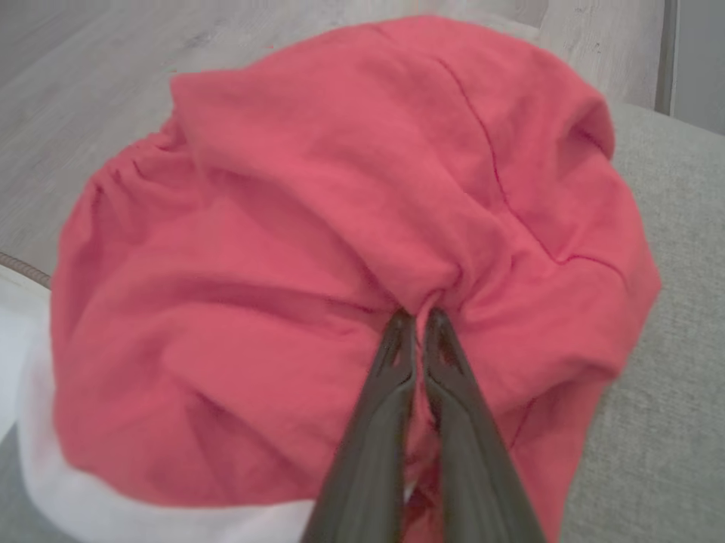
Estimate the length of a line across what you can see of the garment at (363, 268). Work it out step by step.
Actual size: about 19.8 cm
Edge pixels: (59, 245), (657, 291)
Size in pixels = sqrt((657 - 59)^2 + (291 - 245)^2) = 600 px
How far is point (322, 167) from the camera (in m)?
0.10
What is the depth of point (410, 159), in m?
0.09
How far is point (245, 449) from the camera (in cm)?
9.3
